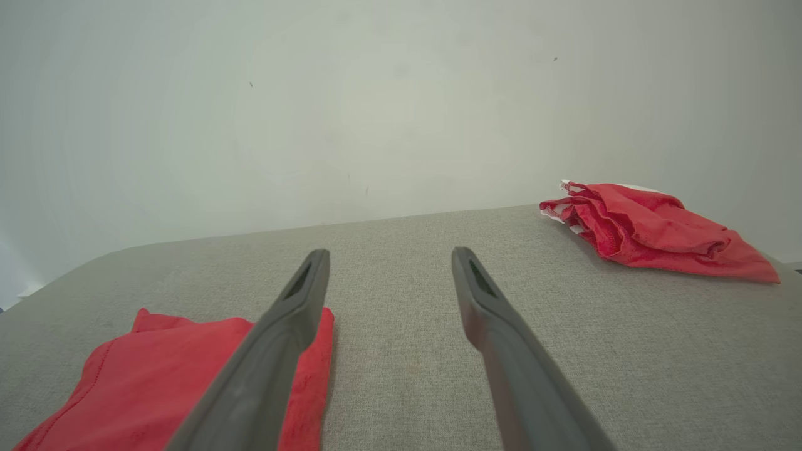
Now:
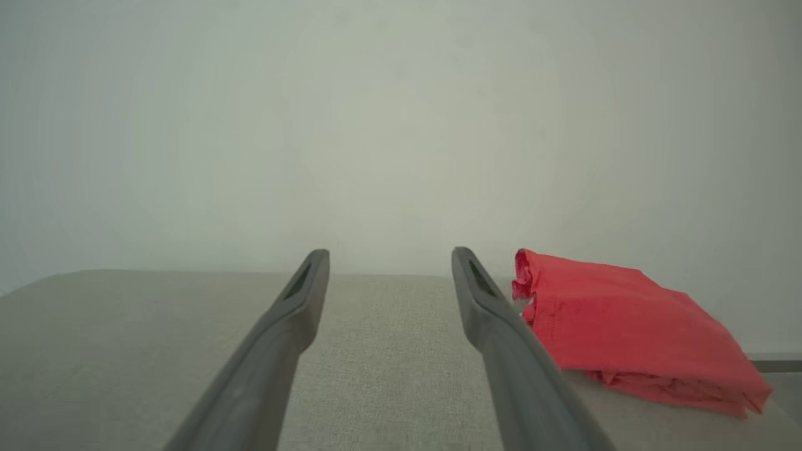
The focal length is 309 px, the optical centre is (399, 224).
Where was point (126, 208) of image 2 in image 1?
[161, 189]
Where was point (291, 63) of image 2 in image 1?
[299, 19]
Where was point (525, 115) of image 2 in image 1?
[540, 40]
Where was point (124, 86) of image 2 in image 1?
[142, 68]
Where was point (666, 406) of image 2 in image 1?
[708, 280]
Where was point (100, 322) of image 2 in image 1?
[164, 277]
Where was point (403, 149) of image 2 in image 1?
[419, 92]
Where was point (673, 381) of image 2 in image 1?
[713, 255]
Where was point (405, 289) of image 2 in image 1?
[438, 221]
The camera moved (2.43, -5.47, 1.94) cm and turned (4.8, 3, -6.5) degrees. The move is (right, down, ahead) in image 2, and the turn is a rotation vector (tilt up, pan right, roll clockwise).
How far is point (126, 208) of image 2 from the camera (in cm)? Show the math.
In image 1: (161, 189)
Lens distortion: too large to triangulate
Estimated depth ~ 68.1 cm
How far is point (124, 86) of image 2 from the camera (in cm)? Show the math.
In image 1: (142, 68)
Lens distortion: too large to triangulate
Estimated depth ~ 59.0 cm
